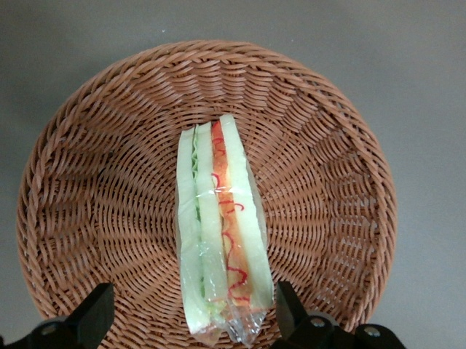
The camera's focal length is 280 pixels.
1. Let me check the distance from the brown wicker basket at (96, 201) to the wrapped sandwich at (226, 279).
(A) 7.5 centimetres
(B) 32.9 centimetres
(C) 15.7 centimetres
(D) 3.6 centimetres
C
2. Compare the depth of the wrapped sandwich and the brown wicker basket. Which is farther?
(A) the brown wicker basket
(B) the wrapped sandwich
A
